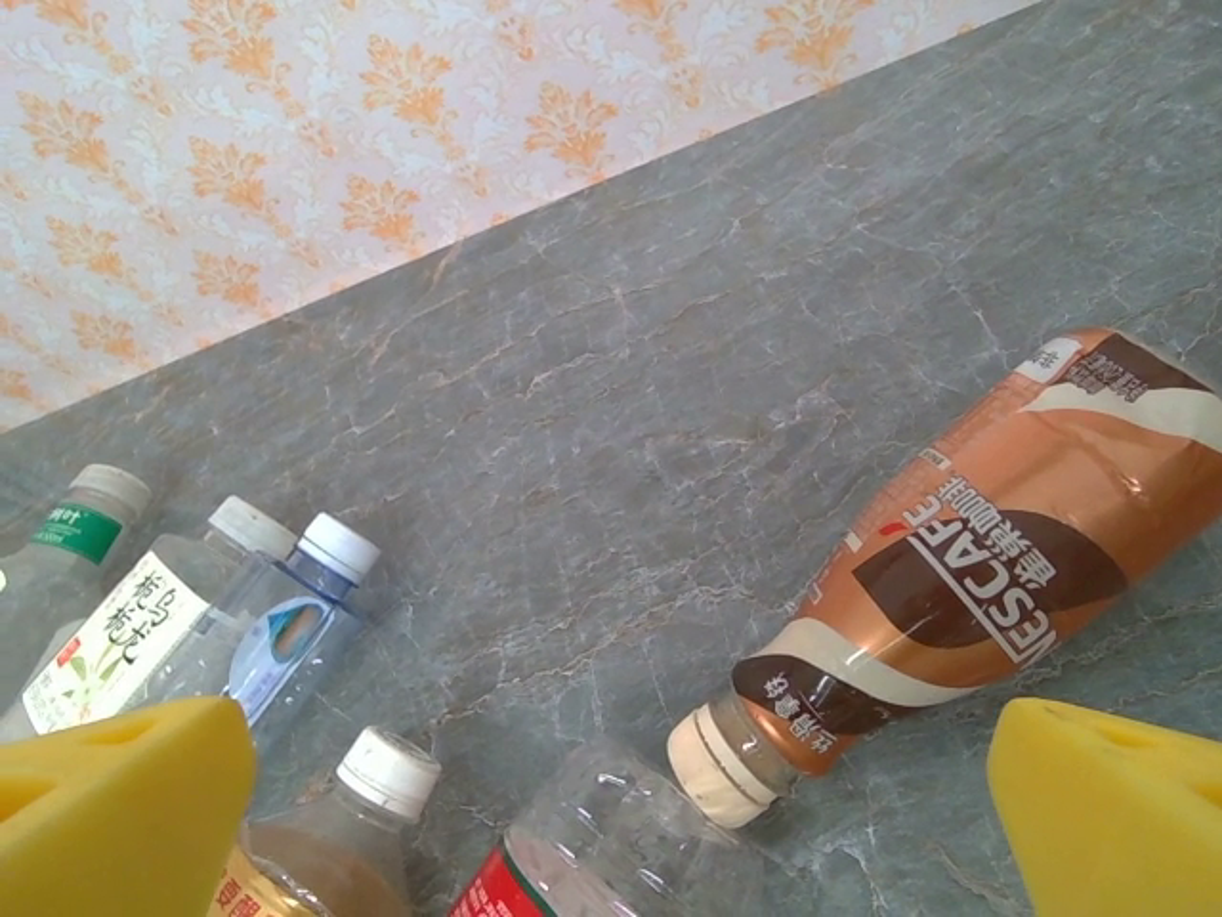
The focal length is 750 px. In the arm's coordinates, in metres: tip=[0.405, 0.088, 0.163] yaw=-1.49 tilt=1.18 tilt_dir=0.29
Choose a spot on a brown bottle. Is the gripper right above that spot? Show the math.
Brown bottle: at (974, 564)
Where the gripper would land: (871, 894)
Error right in the picture: about 0.049 m
Error up in the picture: about 0.058 m
Picture right, in the arm's axes = (cos(yaw), sin(yaw)) = (cos(-1.49), sin(-1.49)) = (0.081, -0.997)
Picture up, in the arm's axes = (-sin(yaw), cos(yaw)) = (0.997, 0.081)
Move = error right * picture right + error up * picture up = 0.049 * (0.081, -0.997) + 0.058 * (0.997, 0.081) = (0.062, -0.044) m
New position = tip + move = (0.405, 0.088) + (0.062, -0.044) = (0.467, 0.044) m
Length of the move = sqrt(0.062^2 + (-0.044)^2) = 0.076 m
Lined up (within 0.02 m)? 0.076 >= 0.02, so no
